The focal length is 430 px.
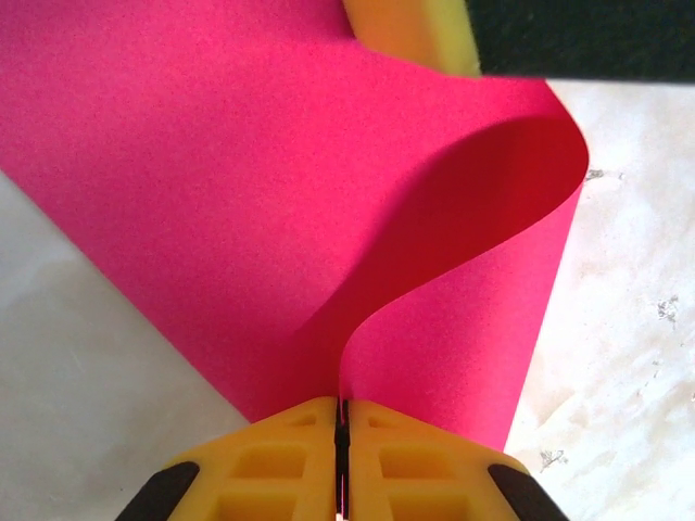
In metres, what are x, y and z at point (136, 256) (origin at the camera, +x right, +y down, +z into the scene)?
(-0.038, -0.001, 0.080)

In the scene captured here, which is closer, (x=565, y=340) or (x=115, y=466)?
(x=115, y=466)

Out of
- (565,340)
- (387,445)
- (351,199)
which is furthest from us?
(565,340)

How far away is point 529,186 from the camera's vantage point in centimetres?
10.2

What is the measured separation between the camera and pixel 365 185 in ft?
0.297

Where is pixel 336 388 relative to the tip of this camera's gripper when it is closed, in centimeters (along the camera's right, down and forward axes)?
(-0.2, -0.6, 0.4)

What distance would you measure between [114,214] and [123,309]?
1.8cm

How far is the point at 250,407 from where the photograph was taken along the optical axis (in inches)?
3.65

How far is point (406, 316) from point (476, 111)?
0.048m

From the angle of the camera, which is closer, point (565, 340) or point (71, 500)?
point (71, 500)

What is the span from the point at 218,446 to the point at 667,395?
0.462 ft

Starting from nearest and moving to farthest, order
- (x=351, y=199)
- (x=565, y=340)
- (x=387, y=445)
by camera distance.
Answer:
(x=387, y=445)
(x=351, y=199)
(x=565, y=340)

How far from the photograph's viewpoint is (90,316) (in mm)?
80

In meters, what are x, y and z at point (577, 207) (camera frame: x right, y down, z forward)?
(0.060, -0.014, 0.108)

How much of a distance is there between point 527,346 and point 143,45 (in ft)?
0.358

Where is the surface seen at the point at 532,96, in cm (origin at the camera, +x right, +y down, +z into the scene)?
(4.4, -3.8, 9.7)

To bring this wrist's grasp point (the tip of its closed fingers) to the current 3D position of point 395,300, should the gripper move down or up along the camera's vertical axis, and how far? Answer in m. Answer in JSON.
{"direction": "up", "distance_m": 0.026}

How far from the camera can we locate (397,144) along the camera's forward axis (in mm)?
91

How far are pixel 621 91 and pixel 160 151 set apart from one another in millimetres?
109

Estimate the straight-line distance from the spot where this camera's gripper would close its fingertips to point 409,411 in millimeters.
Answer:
19

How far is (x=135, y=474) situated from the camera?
89 mm

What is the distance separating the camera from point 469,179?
0.319ft

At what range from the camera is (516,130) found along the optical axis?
0.320ft

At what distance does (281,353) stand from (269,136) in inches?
1.78

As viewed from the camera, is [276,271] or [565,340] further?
[565,340]

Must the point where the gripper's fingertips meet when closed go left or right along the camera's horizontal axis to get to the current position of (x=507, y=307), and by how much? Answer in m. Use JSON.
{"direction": "right", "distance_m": 0.041}

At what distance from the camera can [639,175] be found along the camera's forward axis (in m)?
0.112
